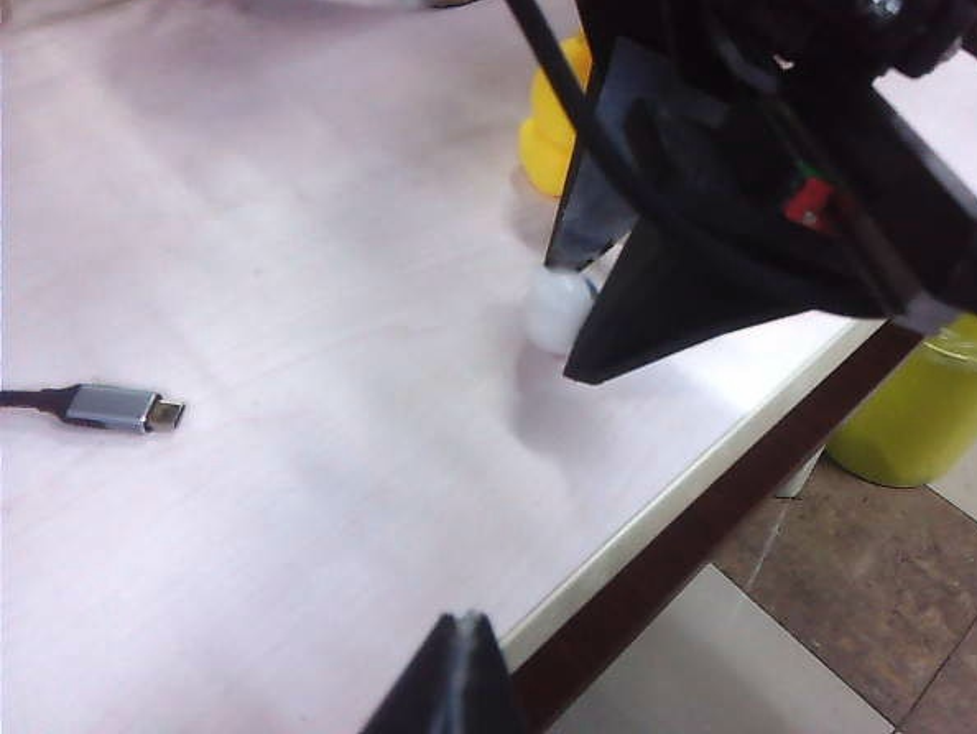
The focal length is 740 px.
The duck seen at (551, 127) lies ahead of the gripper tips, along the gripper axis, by 17.9 centimetres.
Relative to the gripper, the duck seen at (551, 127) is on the right.
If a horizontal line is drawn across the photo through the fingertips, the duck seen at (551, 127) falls above it.
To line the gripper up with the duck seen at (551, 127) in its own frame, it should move 1.1 centimetres right and 2.3 centimetres up.
